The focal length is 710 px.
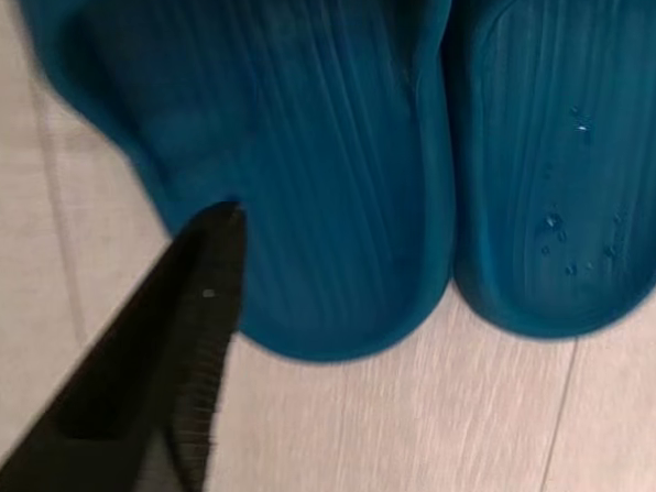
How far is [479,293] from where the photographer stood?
25.9 centimetres

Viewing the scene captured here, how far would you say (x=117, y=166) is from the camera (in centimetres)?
23.8

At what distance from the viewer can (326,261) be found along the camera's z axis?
24.5 centimetres

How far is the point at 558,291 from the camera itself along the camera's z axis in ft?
0.837

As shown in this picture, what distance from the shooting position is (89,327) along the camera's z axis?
27.4 centimetres

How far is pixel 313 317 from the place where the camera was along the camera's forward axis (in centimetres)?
25.6

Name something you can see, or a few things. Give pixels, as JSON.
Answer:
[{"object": "shoes", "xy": [343, 123]}]

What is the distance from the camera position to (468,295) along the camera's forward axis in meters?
0.266
